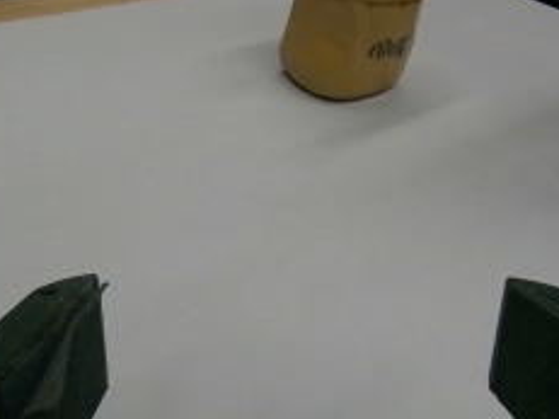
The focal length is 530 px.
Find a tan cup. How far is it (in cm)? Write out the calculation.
Position in the image: (347, 39)
Endpoints: (281, 46), (410, 46)
Apparent span = 410 − 281 = 129 px
Real span ≈ 7.9 cm
Depth = focal length × real span ÷ apparent span = 530 × 7.9 ÷ 129 = 32.5 cm
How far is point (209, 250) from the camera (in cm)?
22.8
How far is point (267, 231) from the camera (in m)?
0.240
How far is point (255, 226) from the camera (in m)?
0.242
